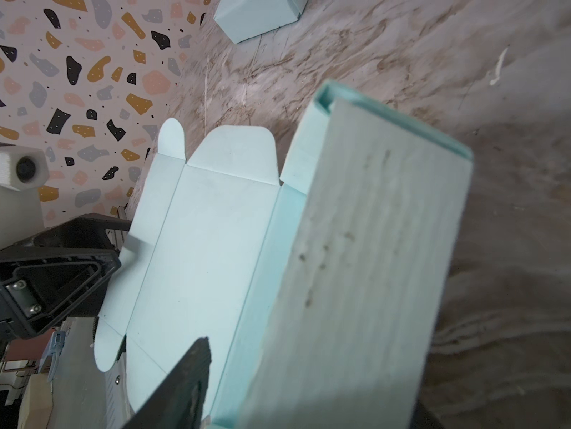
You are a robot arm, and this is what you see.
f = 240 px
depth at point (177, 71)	61cm
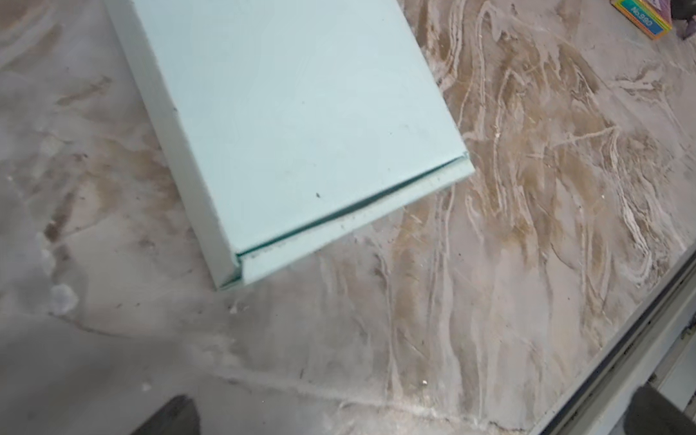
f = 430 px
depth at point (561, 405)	22cm
